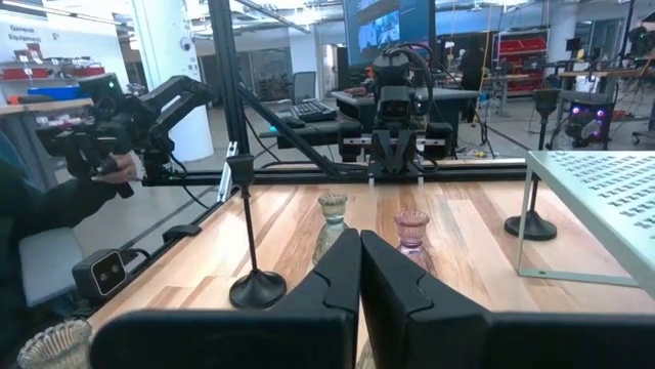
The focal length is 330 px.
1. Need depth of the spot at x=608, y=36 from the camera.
368.6 cm
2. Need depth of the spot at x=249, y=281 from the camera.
39.6 cm
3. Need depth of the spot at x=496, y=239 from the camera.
49.0 cm
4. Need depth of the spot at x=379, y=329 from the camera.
7.8 cm
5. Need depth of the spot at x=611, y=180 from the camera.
25.8 cm
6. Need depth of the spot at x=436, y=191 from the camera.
69.0 cm
